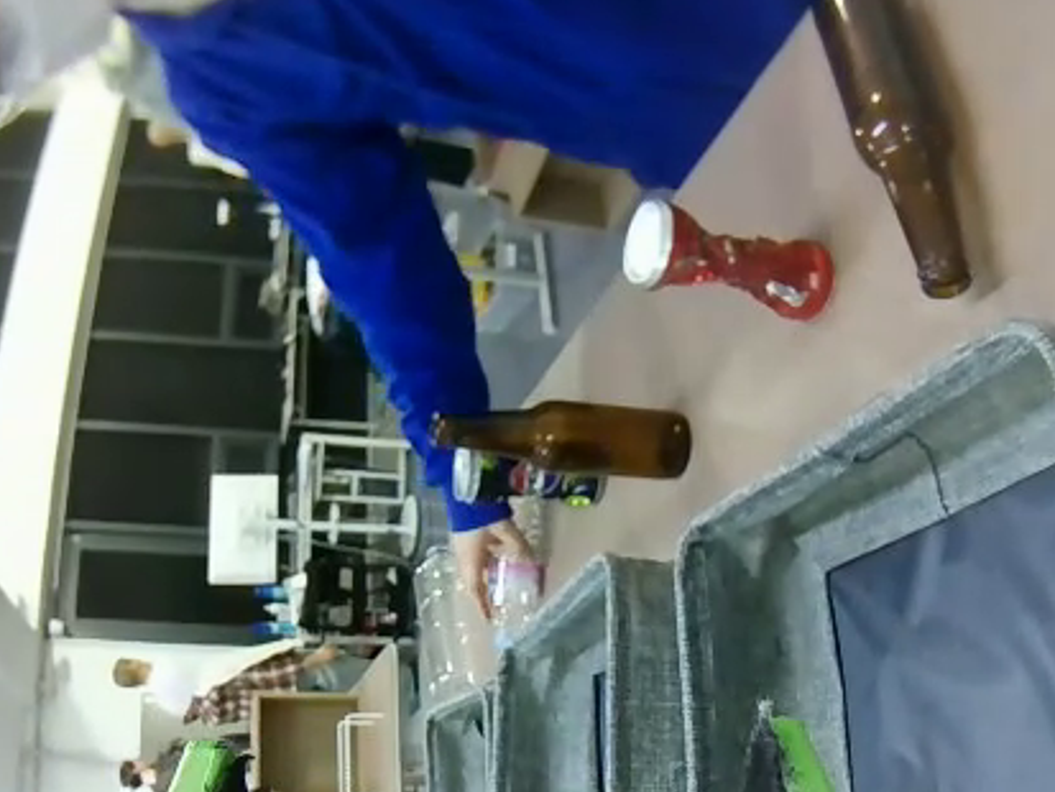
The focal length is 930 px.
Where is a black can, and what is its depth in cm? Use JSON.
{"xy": [481, 484], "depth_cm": 83.3}
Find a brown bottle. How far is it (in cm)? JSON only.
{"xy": [890, 100], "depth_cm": 39.6}
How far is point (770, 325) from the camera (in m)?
0.584
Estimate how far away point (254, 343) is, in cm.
518.0
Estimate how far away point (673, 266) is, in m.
0.482
